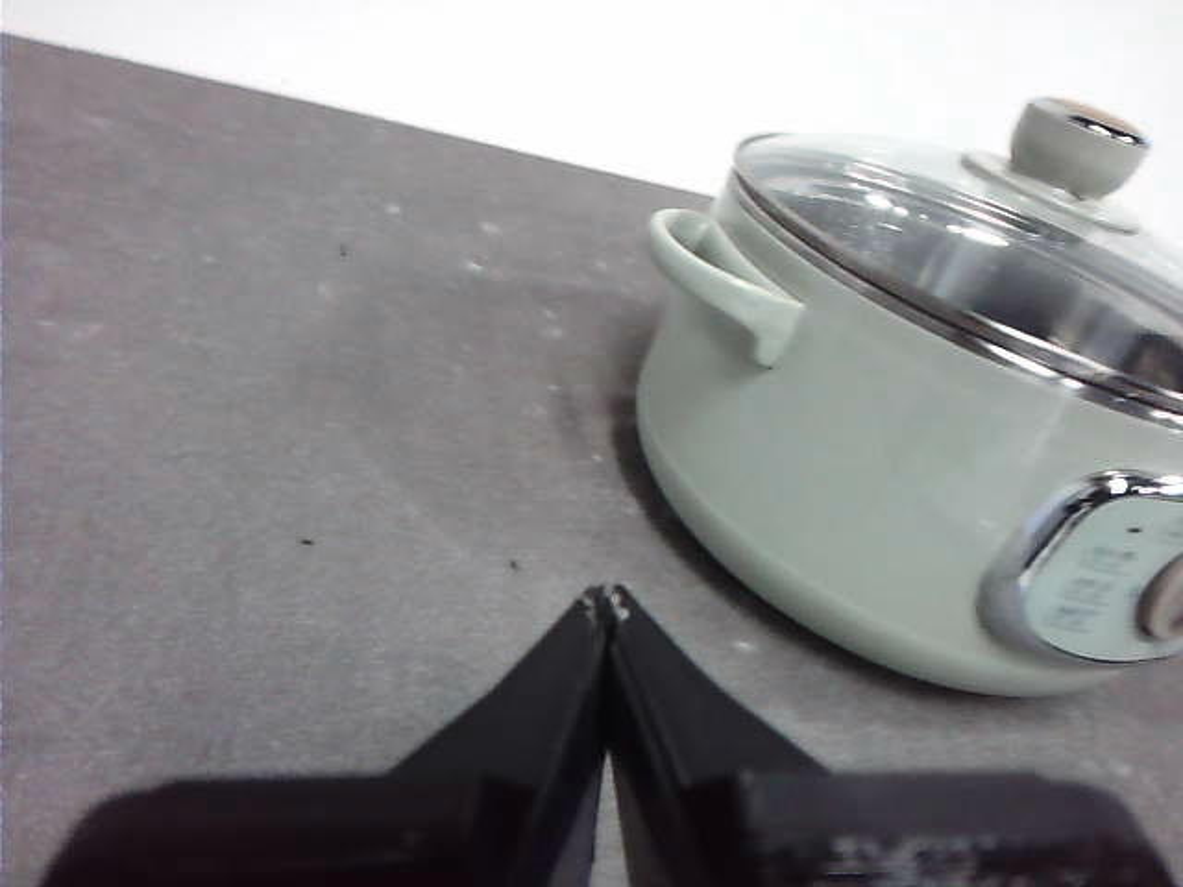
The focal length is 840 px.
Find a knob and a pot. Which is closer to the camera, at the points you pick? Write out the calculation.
Knob: pixel (1069, 146), depth ≈ 29.5 cm
Pot: pixel (910, 392), depth ≈ 25.9 cm
Depths: 25.9 < 29.5
Closer: pot
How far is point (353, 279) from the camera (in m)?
0.467
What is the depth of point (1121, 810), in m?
0.056
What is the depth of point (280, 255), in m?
0.464
